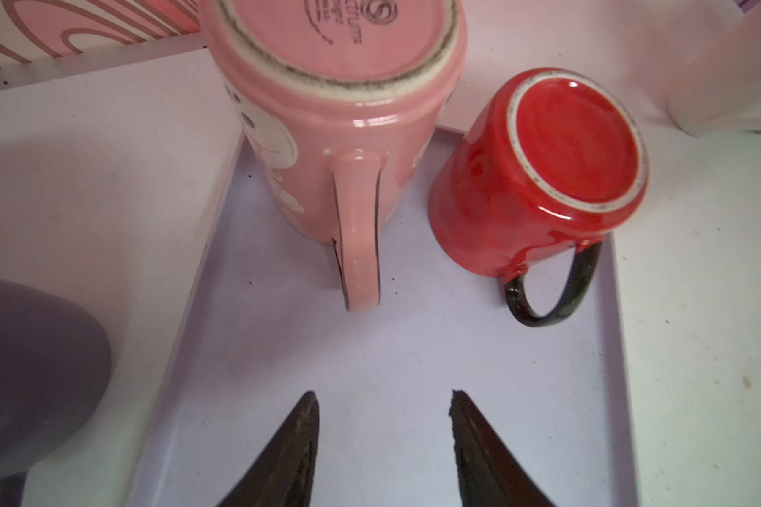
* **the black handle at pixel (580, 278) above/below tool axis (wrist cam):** Up: 1.5 cm.
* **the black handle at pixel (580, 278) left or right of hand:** Right.
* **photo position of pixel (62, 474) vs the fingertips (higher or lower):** Lower.
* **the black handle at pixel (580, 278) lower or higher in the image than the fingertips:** Higher.
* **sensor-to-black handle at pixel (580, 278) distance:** 13.6 cm.
